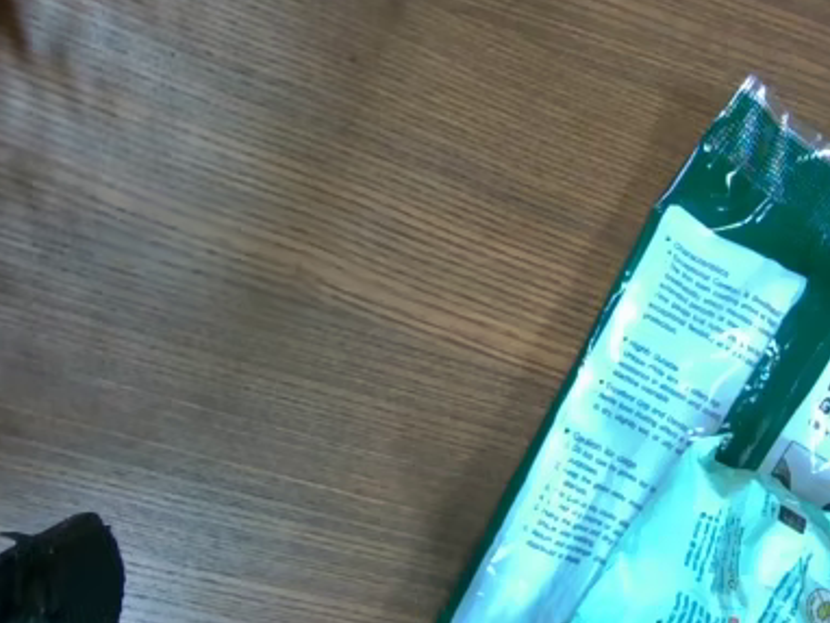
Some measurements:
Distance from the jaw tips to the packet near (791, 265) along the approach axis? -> 139 mm ahead.
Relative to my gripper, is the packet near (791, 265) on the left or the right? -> It's right for the packet near (791, 265).
